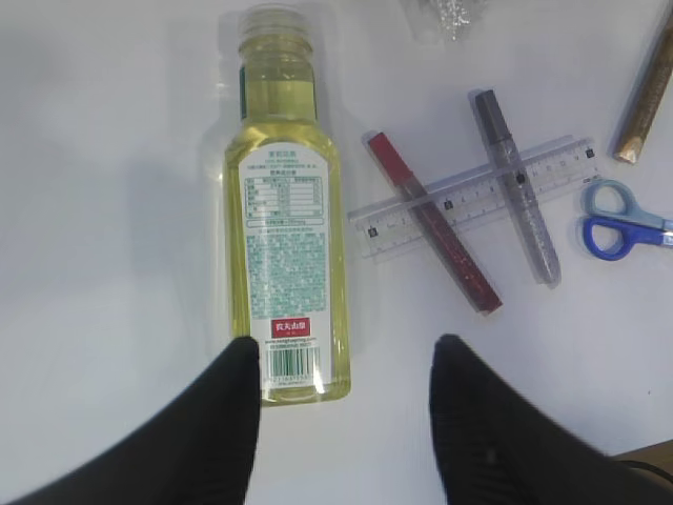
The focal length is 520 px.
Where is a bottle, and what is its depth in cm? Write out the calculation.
Location: (286, 221)
Endpoints: (224, 208), (342, 203)
Size in the image = sqrt((342 - 224)^2 + (208 - 203)^2) = 118 px
Real size: about 5.9 cm
Distance = focal length * real size / size in the image = 520 * 5.9 / 118 = 26.0 cm
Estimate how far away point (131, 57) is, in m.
0.306
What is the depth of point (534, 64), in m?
0.345
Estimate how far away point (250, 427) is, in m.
0.108
